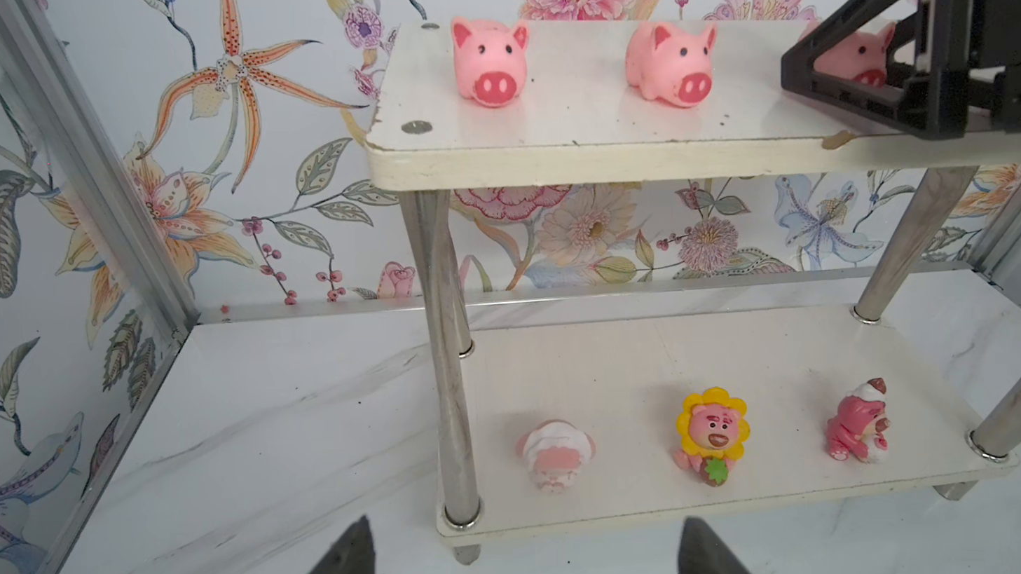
(1) How far from the pink pig at <490, 50> is the whitish round-headed figurine at <556, 450>?
Solution: 10.1 in
(2) camera to the pink pig at <490, 50> distance pls
Solution: 7.5 in
(3) Planning a pinch grasp on the pink pig at <490, 50>: how wide is it?
Solution: 1.2 in
